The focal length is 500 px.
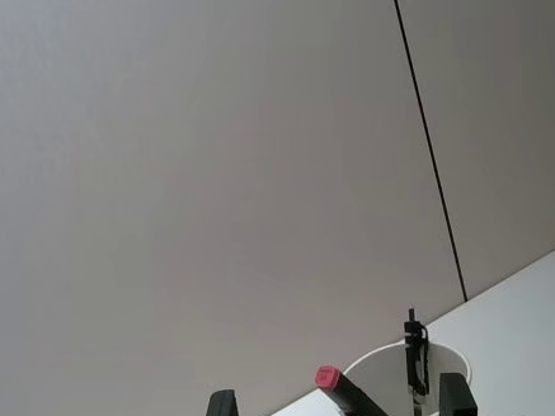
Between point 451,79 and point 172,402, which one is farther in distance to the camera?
point 451,79

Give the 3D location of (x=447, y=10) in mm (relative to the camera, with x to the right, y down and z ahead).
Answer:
(184, -213, 535)

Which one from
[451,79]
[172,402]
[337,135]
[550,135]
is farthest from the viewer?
[550,135]

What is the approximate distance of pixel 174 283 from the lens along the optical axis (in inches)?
17.98

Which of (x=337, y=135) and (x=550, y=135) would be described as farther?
(x=550, y=135)

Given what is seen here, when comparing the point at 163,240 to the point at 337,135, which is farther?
the point at 337,135

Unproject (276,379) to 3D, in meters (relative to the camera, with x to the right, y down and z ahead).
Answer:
(-0.001, 0.176, 0.504)

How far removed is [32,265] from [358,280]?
30.8cm

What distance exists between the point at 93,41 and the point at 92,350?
256mm

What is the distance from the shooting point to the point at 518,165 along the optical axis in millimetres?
598

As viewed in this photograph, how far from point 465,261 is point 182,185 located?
347mm

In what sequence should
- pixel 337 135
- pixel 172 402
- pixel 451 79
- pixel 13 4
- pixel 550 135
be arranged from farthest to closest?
pixel 550 135
pixel 451 79
pixel 337 135
pixel 172 402
pixel 13 4

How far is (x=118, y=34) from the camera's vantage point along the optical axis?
0.420 metres

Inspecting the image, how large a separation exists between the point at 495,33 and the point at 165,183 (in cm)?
40.7

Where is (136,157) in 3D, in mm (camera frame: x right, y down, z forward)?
(-118, -42, 435)

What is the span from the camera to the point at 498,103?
575 millimetres

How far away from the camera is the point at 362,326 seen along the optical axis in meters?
0.538

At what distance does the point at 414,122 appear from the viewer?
53.5 centimetres

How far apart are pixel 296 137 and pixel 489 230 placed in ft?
0.916

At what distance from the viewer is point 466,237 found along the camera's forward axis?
1.903 feet

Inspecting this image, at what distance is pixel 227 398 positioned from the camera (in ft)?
0.572

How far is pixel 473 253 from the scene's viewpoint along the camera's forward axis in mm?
587

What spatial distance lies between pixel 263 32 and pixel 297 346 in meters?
0.308
